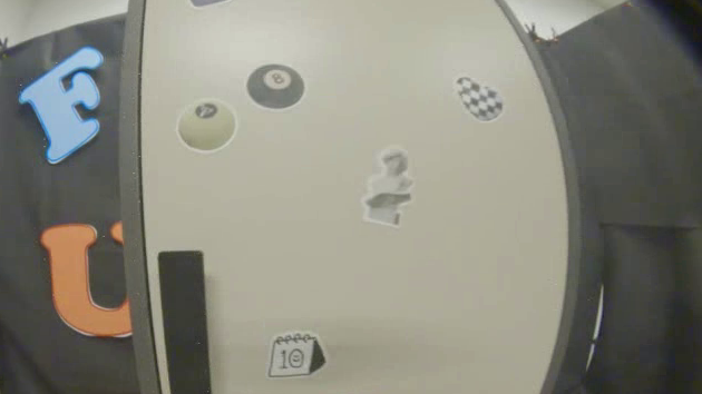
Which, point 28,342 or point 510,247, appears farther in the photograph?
point 28,342

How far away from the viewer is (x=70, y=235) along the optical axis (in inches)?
24.75

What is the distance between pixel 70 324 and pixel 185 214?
0.647 m

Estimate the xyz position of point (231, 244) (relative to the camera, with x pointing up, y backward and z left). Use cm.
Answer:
(-4.0, -25.6, 8.9)

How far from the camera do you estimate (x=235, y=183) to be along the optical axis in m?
0.263

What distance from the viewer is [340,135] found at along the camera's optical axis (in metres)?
0.282

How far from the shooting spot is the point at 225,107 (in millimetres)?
270

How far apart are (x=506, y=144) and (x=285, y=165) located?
8.08 inches

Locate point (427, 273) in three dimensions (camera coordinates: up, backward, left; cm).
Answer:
(-6.6, -28.1, -6.4)

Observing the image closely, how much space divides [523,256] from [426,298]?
0.358 feet

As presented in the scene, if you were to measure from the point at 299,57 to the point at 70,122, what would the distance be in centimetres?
79.6

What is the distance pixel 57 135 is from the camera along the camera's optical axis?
0.698 metres

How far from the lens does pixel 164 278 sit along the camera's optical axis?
0.242 m

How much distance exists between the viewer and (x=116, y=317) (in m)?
0.597

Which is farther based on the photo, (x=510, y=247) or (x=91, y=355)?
(x=91, y=355)

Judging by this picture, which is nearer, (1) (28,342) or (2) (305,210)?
(2) (305,210)

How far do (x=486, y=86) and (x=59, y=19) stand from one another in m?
1.301

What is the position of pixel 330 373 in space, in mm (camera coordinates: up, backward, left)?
(-159, -256, 8)

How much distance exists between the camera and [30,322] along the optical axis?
538mm

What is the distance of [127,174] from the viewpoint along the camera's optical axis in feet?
0.815

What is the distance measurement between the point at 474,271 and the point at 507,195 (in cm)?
8.3
